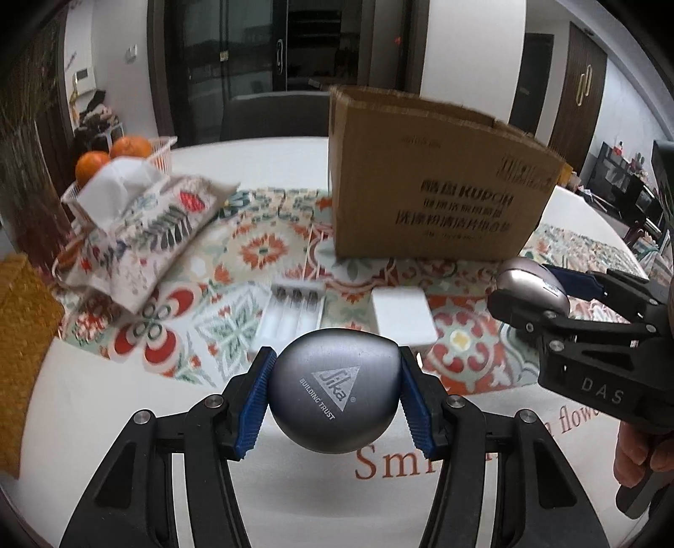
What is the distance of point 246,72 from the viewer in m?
1.05

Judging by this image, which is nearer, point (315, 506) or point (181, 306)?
point (315, 506)

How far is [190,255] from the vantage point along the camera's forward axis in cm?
25.5

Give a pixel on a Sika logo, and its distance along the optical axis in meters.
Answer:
(335, 390), 0.092 meters

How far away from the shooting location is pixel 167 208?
0.23m

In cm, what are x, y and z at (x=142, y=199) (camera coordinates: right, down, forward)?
(-20.8, -9.5, 21.3)

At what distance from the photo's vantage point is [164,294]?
0.22m

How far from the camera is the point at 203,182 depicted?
270 mm

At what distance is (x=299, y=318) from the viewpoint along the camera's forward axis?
20.2cm

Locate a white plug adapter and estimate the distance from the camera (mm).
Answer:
(402,312), 188 mm

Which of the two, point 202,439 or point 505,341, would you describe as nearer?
point 202,439

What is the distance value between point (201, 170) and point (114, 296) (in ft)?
1.18

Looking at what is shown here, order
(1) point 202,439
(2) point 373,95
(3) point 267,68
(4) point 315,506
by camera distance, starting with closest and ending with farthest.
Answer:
1. (1) point 202,439
2. (4) point 315,506
3. (2) point 373,95
4. (3) point 267,68

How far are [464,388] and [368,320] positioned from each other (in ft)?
0.32

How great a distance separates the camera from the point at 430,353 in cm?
19.0

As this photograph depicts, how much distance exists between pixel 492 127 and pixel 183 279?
42.8 cm

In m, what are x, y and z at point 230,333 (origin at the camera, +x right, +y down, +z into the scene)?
(-0.083, 0.037, 0.195)

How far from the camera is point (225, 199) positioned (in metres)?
0.30

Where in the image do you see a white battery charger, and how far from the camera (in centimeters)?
(290, 320), 20.0 centimeters

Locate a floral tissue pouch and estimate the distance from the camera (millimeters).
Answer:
(147, 228), 202 millimeters

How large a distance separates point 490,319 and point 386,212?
0.14 m
